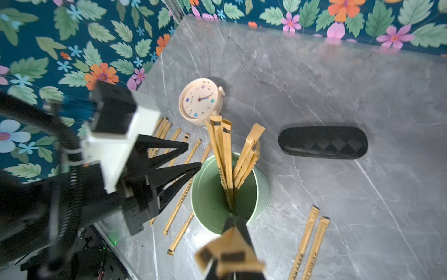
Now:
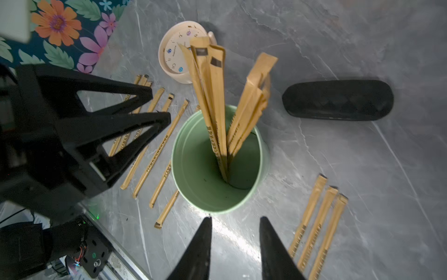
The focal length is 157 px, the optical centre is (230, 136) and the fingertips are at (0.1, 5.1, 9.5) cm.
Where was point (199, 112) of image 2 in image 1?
[213, 156]
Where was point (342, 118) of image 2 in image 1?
[328, 157]
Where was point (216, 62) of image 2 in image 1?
[226, 131]
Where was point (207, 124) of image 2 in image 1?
[218, 165]
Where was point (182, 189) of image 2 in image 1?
[198, 216]
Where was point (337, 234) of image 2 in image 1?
[331, 263]
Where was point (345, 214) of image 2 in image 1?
[338, 243]
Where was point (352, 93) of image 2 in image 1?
[333, 137]
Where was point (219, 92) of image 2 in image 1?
[227, 146]
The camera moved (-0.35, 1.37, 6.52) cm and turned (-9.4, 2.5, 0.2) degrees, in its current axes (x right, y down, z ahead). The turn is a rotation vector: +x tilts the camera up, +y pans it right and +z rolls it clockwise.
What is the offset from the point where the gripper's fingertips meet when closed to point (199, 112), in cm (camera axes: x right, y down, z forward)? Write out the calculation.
Same point in image 1: (213, 156)
Lens distortion: small, but non-square pixels can throw off triangulation
Depth by eye ≈ 17.5 cm
Right of the camera ≈ -3.4 cm
Down from the camera ≈ -2.5 cm
Offset = (right, down, depth) − fingertips = (-3.4, -2.5, 17.5) − (0.1, 5.1, 9.5) = (-3.5, -7.6, 8.0) cm
Is that point where the fingertips would close? no
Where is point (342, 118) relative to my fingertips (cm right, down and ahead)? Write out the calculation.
Same point in image 1: (328, 157)
Lens distortion: small
With the camera's turn undone = (328, 157) rotated by (9.4, -2.5, -0.2) degrees = (318, 131)
Shift in x = 318 − 342 = -24 px
Pixels from centre = 318 − 230 = 88 px
Depth = (focal length × move right − pixels from centre × move ahead) / shift = (157 × (-0.35) − 88 × 6.52) / (-24) = (-54.95 − 573.76) / (-24) = -628.71 / (-24) = 26.2 cm
Right of the camera ≈ 18.6 cm
Down from the camera ≈ -2.8 cm
Offset = (right, down, depth) − fingertips = (18.6, -2.8, 26.2) − (0.1, 5.1, 9.5) = (18.5, -7.9, 16.7) cm
Is that point where the fingertips would close? no
